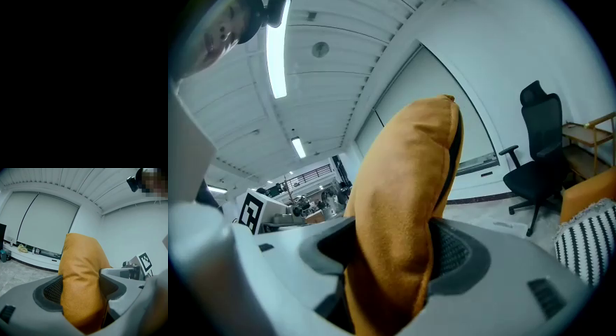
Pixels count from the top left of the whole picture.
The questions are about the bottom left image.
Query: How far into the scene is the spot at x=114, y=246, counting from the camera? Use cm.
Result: 123 cm.
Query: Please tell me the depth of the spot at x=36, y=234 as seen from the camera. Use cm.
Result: 109 cm.
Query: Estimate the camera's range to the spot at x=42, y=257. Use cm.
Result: 129 cm.
